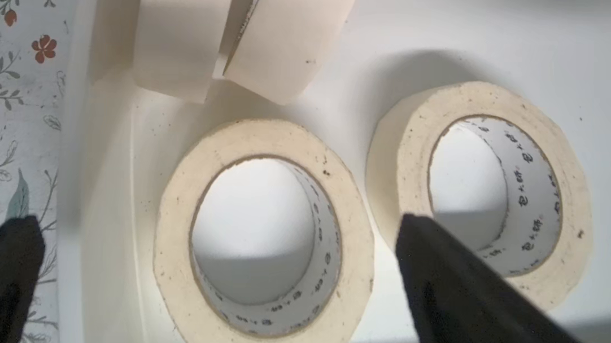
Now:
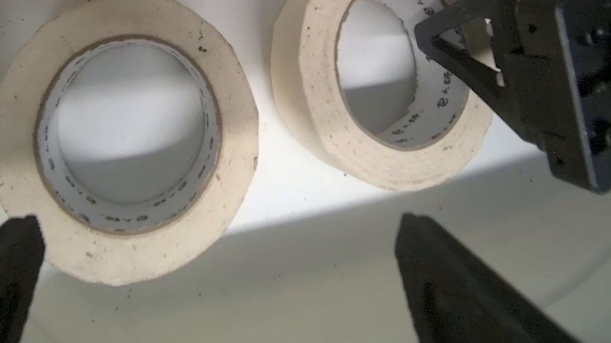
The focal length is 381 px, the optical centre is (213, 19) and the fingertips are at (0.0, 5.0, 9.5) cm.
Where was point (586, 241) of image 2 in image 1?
out of view
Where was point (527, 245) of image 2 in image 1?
out of view
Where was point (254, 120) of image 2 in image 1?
[370, 243]
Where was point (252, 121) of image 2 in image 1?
[368, 244]
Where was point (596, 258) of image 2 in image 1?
out of view
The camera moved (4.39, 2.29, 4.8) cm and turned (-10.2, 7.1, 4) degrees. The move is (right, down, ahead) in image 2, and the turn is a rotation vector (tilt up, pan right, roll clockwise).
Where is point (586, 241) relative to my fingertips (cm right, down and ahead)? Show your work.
Match in image 1: out of view, so can't triangulate
Depth by eye ≈ 22.2 cm
Right of the camera ≈ 21.8 cm
Down from the camera ≈ 12.2 cm
From the fingertips = (right, down, depth) - fingertips = (21.8, 12.2, 22.2) - (0.0, 5.0, 9.5) = (21.8, 7.2, 12.7) cm
If I closed now, would that point be between the fingertips? no
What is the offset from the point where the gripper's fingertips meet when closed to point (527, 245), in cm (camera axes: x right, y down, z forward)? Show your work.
Match in image 1: out of view, so can't triangulate
Depth by eye ≈ 22.1 cm
Right of the camera ≈ 18.3 cm
Down from the camera ≈ 12.3 cm
From the fingertips = (right, down, depth) - fingertips = (18.3, 12.3, 22.1) - (0.0, 5.0, 9.5) = (18.3, 7.3, 12.6) cm
If I closed now, would that point be between the fingertips? no
